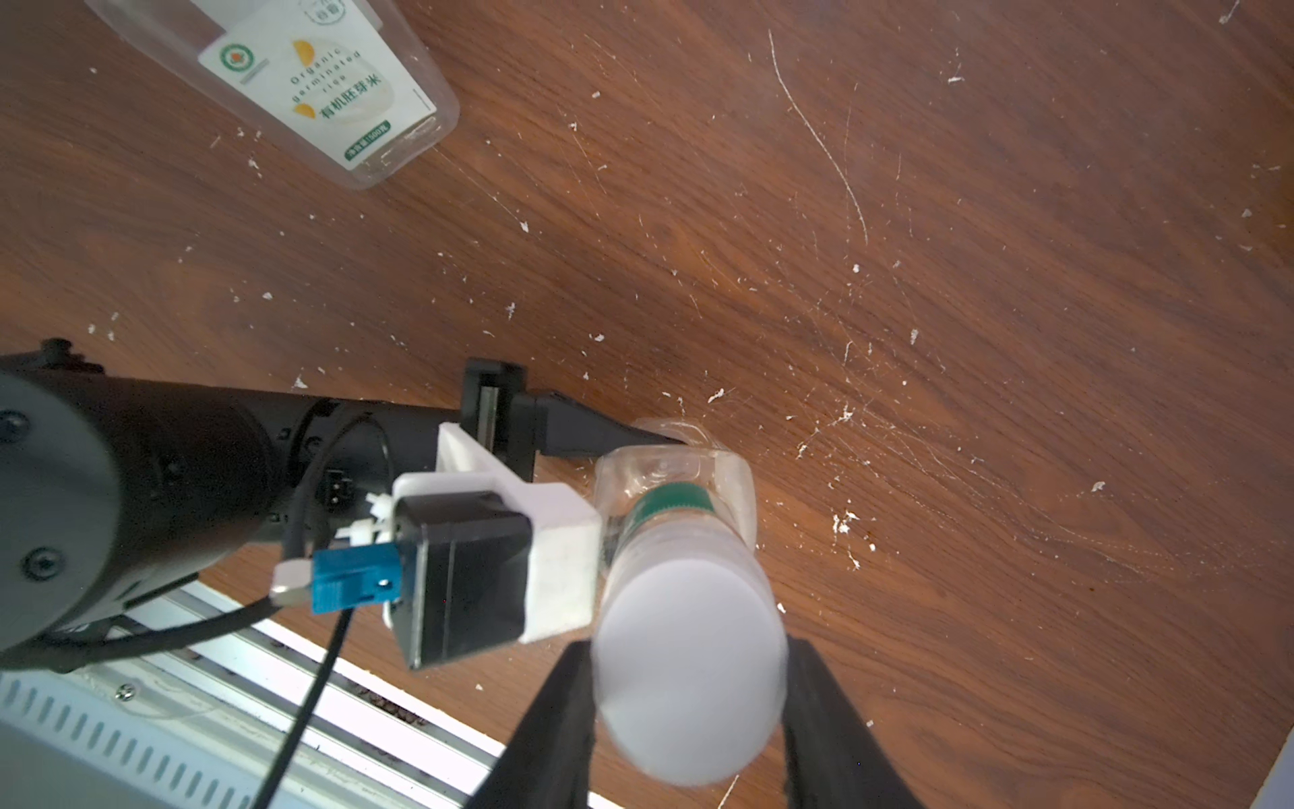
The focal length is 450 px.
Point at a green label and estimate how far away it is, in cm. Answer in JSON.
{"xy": [379, 130], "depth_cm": 24.6}
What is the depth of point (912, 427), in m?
0.313
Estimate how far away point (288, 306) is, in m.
0.279
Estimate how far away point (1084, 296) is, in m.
0.323
